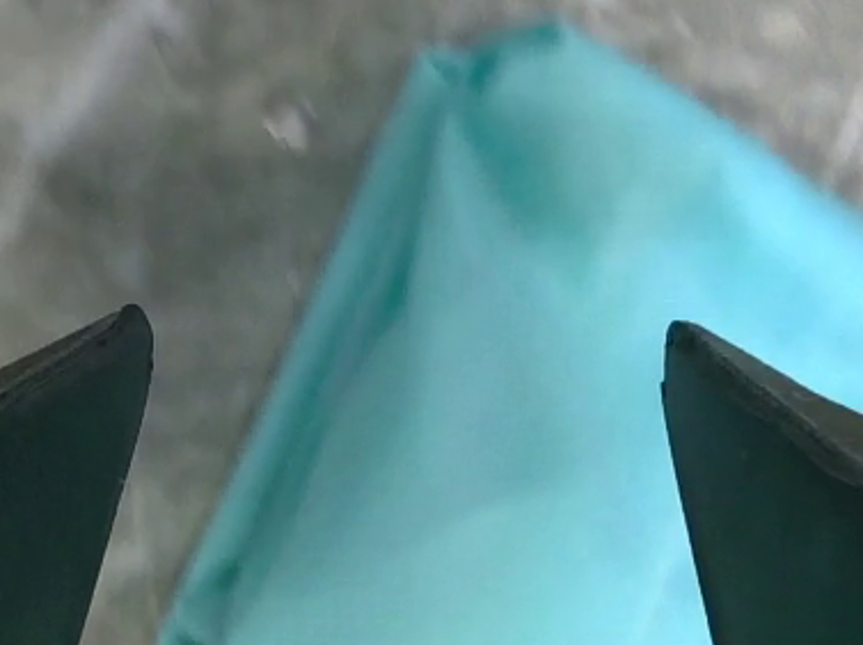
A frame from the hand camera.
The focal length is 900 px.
The left/right displacement of the cloth seen at (445,559) relative to the tool tip is 0.3 in to the right.
